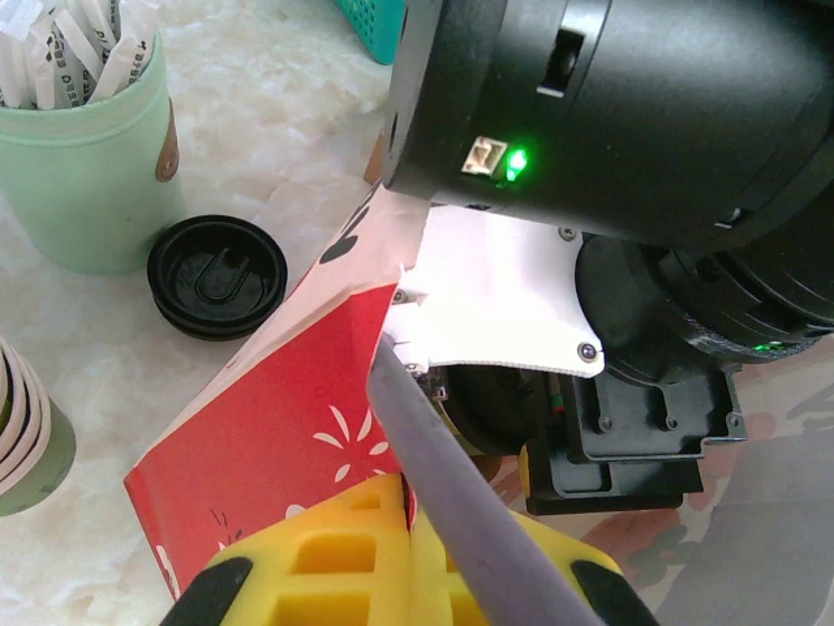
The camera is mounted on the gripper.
Question: Suppose a light puff of air blows the black lid located at (215,268) slightly toward the camera's left. Do the black lid located at (215,268) and the mint-green cup located at (87,181) end up closer together or further apart?
Answer: closer together

Question: Should the camera swing right or left to bring the mint-green cup located at (87,181) toward the centre of the view?
Answer: left

